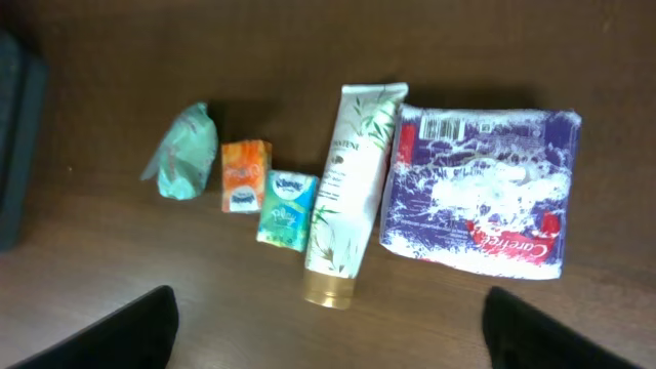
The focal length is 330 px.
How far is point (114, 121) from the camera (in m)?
0.47
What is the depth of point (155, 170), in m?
0.41
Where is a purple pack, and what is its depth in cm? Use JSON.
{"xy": [477, 194], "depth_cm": 24.1}
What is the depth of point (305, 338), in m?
0.34
